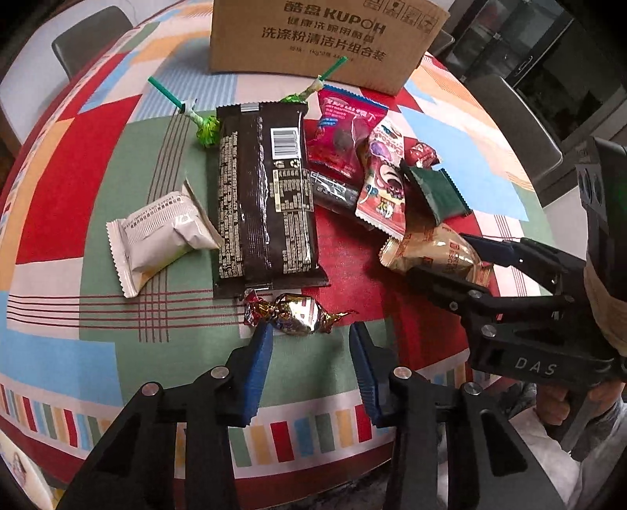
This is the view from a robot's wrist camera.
Hey, how wide's the long dark chocolate packet located at [266, 220], in centimeters?
about 5.2 cm
How far is the white packet located at [173, 225] from me, looking through this camera, in centimeters?
about 10.3 cm
What's the camera depth reading for the long dark chocolate packet located at [266, 220], in centimeters?
about 12.3 cm
